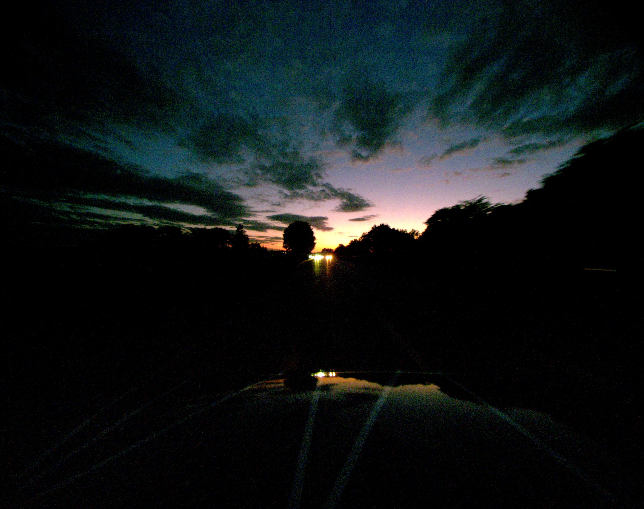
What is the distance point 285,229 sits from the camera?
67.7 metres

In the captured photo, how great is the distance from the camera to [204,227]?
223 ft

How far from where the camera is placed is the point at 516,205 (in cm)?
4032

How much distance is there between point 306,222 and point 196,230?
3322 centimetres

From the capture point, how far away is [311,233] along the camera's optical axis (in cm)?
7106

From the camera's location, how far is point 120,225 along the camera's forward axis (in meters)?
61.2

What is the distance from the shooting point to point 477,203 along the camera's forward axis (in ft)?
96.2

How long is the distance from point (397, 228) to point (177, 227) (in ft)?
213

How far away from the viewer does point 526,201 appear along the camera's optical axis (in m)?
38.5

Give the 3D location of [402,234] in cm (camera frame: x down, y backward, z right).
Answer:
(-586, -5838, 2046)

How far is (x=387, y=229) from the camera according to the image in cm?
7328

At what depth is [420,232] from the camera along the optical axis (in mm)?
79871

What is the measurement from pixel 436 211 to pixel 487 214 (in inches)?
392

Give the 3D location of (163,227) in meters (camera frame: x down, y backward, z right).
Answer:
(-8.51, -64.55, -45.58)

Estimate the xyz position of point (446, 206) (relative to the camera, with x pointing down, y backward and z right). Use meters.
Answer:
(-8.12, -36.16, 19.72)
